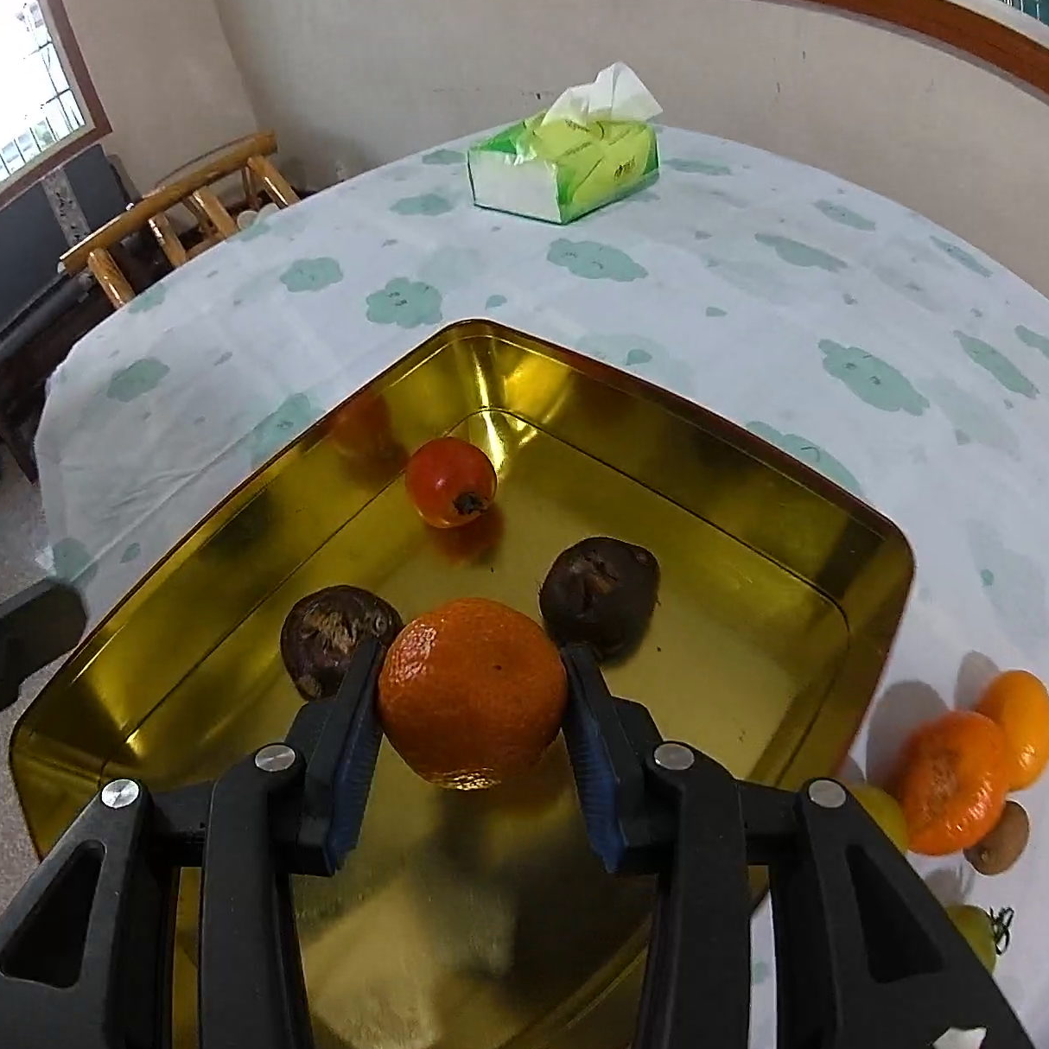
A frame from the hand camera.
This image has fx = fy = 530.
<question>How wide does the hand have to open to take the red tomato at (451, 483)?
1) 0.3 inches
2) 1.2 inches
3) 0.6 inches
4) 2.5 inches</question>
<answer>2</answer>
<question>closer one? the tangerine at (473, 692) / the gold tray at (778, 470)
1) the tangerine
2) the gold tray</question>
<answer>1</answer>
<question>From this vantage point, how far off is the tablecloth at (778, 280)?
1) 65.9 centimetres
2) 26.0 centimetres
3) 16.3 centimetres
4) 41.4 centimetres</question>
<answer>2</answer>
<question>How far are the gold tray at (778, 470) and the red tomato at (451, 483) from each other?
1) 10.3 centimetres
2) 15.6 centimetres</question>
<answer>1</answer>
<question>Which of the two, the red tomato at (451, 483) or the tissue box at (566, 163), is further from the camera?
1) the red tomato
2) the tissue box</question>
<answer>2</answer>
